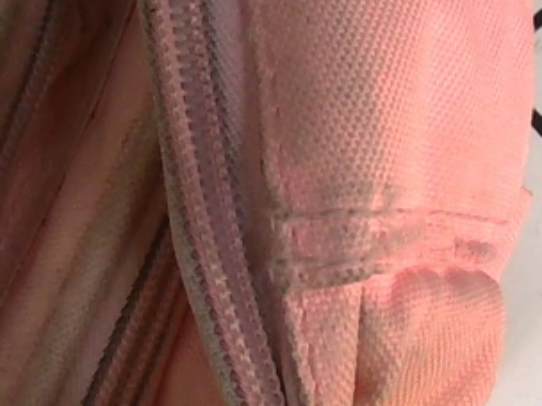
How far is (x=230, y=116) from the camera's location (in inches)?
3.24

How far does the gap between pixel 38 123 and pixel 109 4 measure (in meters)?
0.030

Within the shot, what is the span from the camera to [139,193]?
0.146 m

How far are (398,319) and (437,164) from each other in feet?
0.071

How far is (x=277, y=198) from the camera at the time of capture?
0.081 metres

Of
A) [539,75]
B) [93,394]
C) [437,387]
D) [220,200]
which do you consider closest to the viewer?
[220,200]

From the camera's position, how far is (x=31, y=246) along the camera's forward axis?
0.152m

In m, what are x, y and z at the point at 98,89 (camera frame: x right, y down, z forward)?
(-0.037, -0.024, 0.153)

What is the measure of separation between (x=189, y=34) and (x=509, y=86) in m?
0.056

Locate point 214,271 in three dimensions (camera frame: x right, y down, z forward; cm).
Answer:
(-0.6, 0.8, 8.0)

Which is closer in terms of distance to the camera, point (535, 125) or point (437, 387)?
point (437, 387)

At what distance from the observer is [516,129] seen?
11.7 cm

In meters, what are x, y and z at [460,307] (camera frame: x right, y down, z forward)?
(0.029, 0.016, 0.105)

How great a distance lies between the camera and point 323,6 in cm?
8.3

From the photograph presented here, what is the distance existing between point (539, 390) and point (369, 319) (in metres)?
0.137

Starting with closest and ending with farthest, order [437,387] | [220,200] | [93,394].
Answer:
[220,200], [437,387], [93,394]

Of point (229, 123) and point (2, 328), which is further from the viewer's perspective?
point (2, 328)

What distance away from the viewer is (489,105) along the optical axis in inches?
4.21

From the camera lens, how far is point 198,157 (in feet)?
0.268

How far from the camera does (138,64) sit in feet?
0.492

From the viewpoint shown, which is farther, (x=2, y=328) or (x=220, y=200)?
(x=2, y=328)
